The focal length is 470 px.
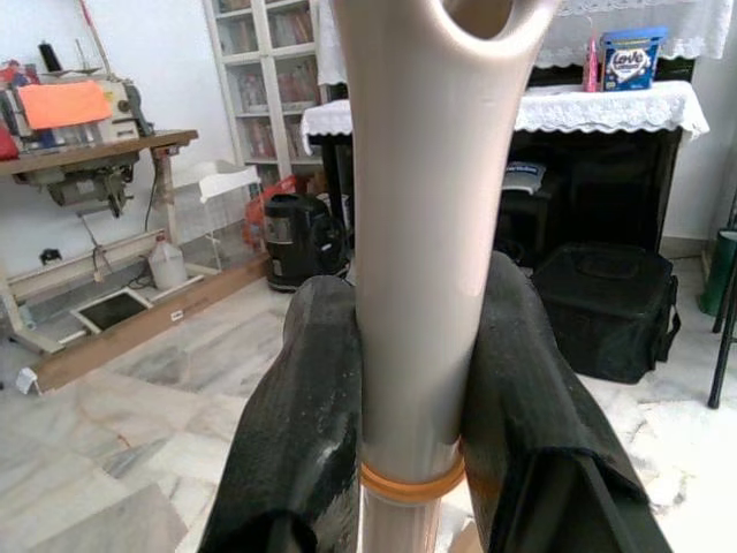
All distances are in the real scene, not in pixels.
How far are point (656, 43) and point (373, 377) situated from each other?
5.302 ft

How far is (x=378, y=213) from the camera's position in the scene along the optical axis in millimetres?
65

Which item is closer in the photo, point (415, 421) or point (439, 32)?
point (439, 32)

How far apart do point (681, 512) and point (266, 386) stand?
45.40 inches

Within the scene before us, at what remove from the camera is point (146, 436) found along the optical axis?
122.1cm

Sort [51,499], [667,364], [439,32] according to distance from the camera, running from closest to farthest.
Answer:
1. [439,32]
2. [51,499]
3. [667,364]

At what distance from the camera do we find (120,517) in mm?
1008

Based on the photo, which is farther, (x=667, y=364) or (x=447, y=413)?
(x=667, y=364)

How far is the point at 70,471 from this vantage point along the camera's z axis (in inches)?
44.63

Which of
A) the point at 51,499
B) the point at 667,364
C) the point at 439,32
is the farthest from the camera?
the point at 667,364

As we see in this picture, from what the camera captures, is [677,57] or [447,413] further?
[677,57]

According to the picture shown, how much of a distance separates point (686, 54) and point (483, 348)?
5.755 feet

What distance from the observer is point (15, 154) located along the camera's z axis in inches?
58.12

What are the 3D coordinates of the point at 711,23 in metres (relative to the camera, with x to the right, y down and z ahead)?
(0.975, -0.742, 1.352)

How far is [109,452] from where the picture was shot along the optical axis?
1.18 metres

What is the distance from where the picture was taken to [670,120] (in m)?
1.34

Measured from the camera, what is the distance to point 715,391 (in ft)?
3.77

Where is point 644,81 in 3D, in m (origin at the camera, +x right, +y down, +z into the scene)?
(0.787, -0.578, 1.354)

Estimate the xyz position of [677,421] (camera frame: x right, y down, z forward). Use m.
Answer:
(0.733, 0.344, 1.127)

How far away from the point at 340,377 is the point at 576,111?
63.19 inches

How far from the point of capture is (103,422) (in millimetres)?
1290

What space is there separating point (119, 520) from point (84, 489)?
0.499 feet

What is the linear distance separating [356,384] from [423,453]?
0.078 feet
